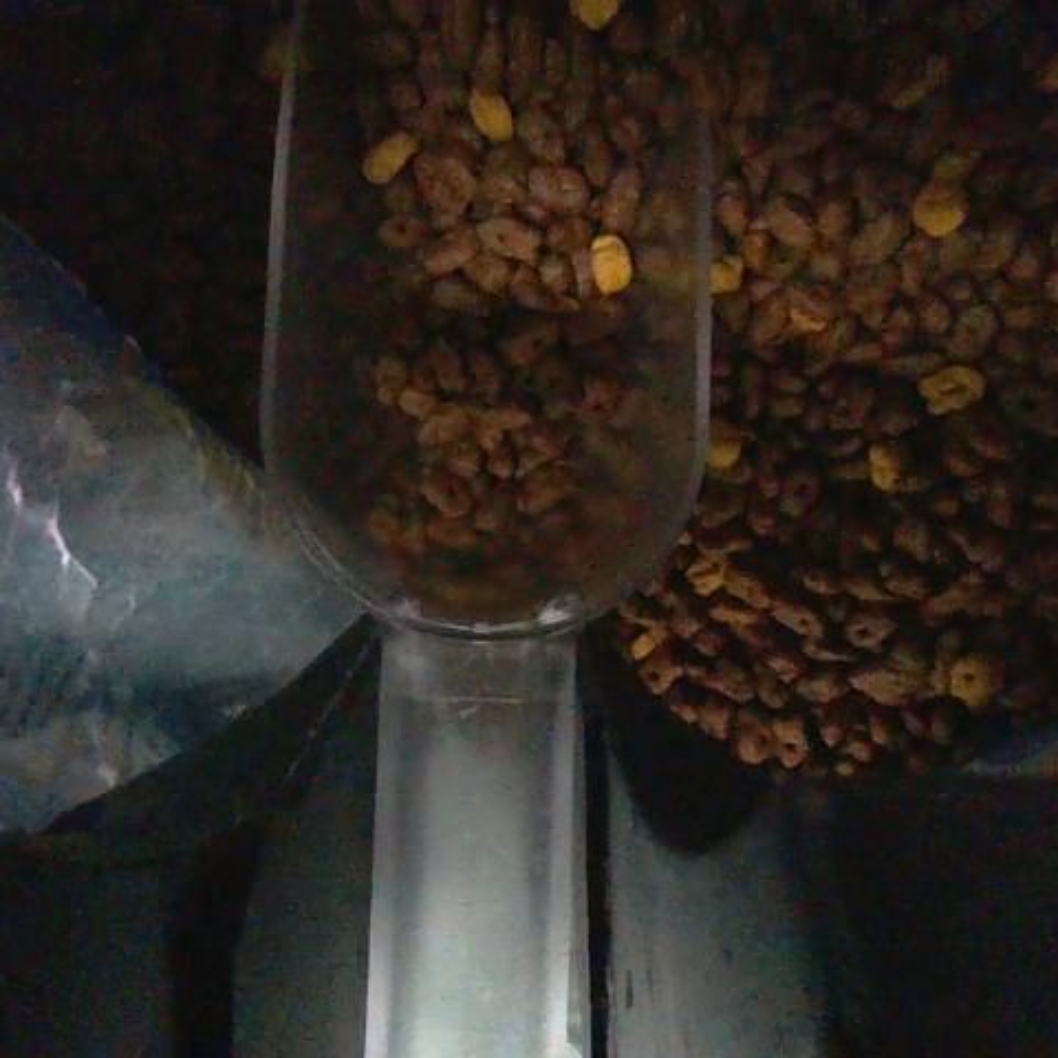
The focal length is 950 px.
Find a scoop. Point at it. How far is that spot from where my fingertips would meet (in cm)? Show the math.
Where the fingertips would meet: at (481, 638), depth ≈ 14.9 cm
Scoop: at (486, 545), depth ≈ 12.7 cm
Ahead = object depth − fingertip depth = 12.7 − 14.9 = -2.2 cm
Right of the fingertips ≈ 0.1 cm
Down from the fingertips ≈ -1.5 cm
Total distance = √(ahead² + right² + down²) = √((-2.2)² + 0.1² + (-1.5)²) = 2.7 cm
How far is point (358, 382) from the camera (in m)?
0.128
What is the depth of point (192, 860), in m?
0.058
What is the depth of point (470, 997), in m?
0.120
